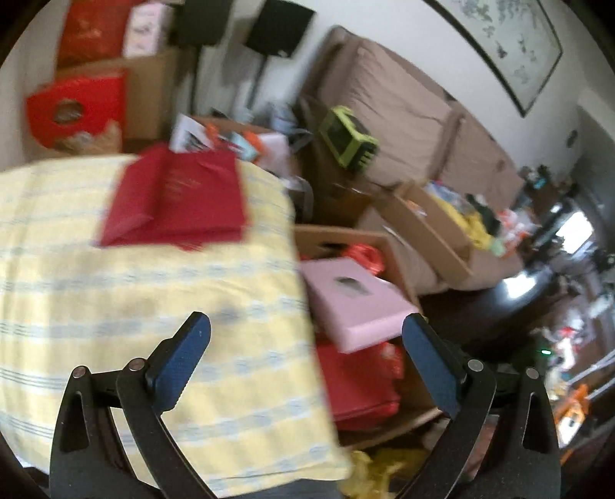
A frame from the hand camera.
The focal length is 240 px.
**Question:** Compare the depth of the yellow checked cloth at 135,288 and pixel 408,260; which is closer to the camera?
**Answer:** the yellow checked cloth at 135,288

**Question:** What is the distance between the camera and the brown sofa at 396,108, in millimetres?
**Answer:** 711 millimetres

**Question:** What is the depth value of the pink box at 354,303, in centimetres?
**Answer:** 29.5 centimetres

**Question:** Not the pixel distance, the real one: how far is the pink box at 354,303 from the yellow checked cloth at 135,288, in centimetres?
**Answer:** 25.1 centimetres

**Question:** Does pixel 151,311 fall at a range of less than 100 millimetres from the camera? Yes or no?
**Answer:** no

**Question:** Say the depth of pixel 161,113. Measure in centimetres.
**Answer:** 53.1 centimetres

